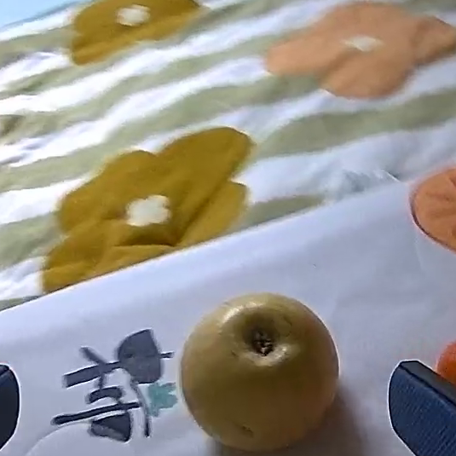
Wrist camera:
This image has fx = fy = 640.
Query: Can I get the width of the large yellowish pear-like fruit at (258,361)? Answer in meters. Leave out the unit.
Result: 0.070
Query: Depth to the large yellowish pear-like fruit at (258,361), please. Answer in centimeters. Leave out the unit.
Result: 26.1
